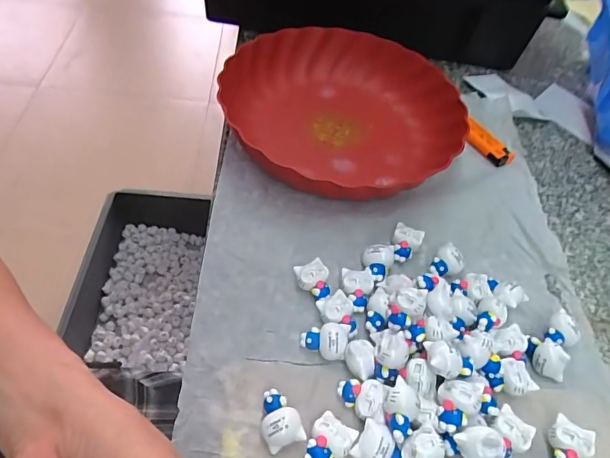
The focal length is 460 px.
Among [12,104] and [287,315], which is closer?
[287,315]

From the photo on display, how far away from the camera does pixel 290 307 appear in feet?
1.179

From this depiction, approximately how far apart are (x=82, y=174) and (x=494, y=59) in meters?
1.390

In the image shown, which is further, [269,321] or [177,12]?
[177,12]

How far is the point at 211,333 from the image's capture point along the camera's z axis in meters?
0.338

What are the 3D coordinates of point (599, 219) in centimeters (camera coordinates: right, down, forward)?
(29.1, -1.0, 46.7)

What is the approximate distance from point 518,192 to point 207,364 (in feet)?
1.120

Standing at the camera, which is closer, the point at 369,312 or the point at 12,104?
the point at 369,312

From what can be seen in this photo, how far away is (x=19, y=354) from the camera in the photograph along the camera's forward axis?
0.236 meters

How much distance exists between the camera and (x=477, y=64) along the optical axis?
0.644 metres

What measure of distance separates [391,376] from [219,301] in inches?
5.48

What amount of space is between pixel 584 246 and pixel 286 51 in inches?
14.31

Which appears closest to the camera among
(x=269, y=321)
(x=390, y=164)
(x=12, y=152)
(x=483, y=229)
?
(x=269, y=321)

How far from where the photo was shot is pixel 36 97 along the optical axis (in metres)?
1.572

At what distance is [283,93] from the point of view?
0.516 metres

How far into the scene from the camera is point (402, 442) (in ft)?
0.915

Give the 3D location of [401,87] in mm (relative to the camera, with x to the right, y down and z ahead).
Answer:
(112, -165, 539)

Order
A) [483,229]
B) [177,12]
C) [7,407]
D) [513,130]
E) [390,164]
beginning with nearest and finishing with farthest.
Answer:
[7,407] < [483,229] < [390,164] < [513,130] < [177,12]

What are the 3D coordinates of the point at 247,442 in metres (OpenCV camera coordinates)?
(-0.036, 0.136, 0.291)

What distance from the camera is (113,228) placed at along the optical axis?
113.4 centimetres

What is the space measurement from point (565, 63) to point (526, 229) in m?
0.368

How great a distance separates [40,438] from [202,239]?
104.2 cm

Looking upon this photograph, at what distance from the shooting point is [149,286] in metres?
1.117
